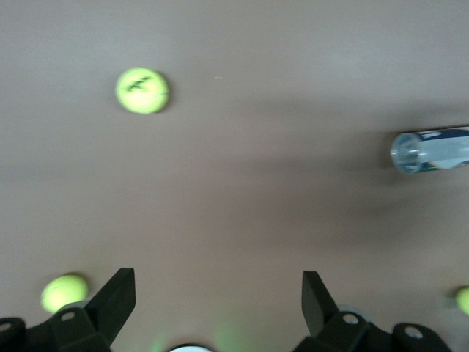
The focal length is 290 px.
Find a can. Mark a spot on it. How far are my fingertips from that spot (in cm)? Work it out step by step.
Where the fingertips would meet: at (218, 286), depth ~ 16.4 cm
Can: at (431, 151), depth ~ 49.4 cm
Forward = object depth - fingertip depth = 49.4 - 16.4 = 33.0 cm
Right of the fingertips ~ 35.2 cm
Down from the fingertips ~ -11.1 cm
Straight-line distance = sqrt(forward**2 + right**2 + down**2) = sqrt(33.0**2 + 35.2**2 + (-11.1)**2) = 49.5 cm
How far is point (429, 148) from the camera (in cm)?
49.3
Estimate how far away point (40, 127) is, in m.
0.467
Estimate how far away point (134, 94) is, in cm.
41.1
